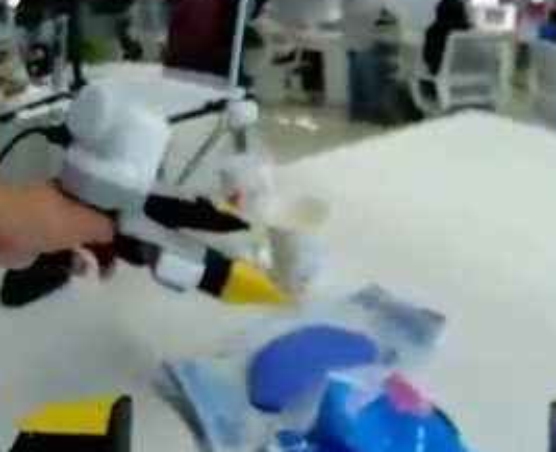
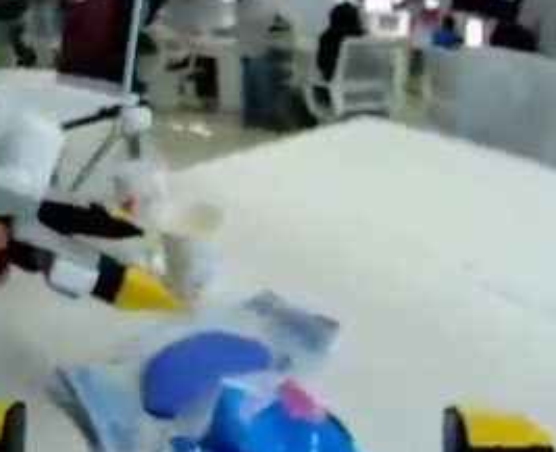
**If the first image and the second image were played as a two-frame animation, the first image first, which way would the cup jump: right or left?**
left

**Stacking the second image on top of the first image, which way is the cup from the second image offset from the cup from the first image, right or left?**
left

